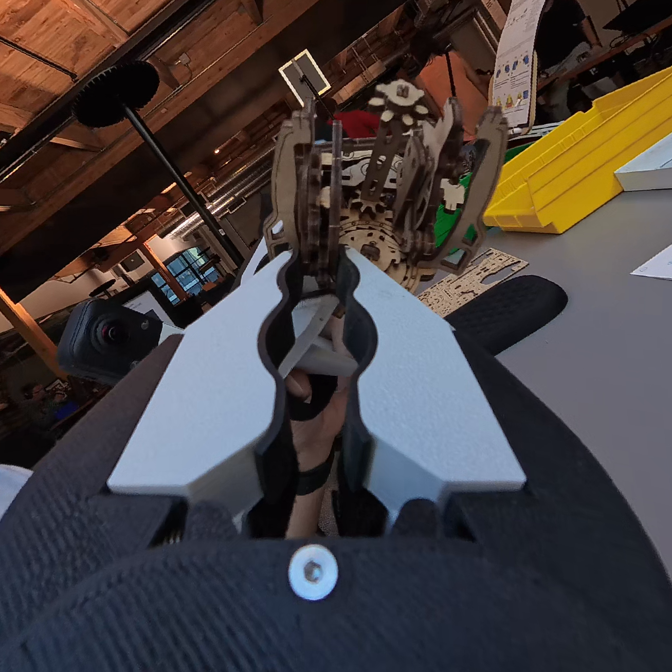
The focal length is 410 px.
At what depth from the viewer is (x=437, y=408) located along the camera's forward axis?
0.260 ft

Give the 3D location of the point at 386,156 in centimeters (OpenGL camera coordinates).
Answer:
(1.7, 6.1, -13.1)

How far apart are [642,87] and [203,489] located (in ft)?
2.87

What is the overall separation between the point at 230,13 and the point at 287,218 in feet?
18.56

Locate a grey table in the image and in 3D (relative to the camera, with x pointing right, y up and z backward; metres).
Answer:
(628, 404), at (0.205, -0.045, -0.306)

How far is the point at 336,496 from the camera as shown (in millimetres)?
351

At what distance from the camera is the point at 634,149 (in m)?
0.57

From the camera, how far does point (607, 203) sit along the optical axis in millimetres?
596

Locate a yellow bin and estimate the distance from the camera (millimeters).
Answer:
(596, 153), 569 millimeters

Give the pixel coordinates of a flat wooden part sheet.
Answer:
[473,276]

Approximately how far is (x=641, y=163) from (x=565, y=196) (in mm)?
113

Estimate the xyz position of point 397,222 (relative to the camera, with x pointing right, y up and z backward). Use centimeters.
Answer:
(2.2, 4.2, -14.5)

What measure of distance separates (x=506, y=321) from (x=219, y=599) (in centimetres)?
45.7

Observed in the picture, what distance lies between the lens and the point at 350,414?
78 mm

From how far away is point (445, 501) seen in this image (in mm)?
67

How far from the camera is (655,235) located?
1.488 ft

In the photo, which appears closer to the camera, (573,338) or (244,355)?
(244,355)

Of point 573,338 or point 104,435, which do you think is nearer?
point 104,435

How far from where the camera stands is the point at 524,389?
0.08 m
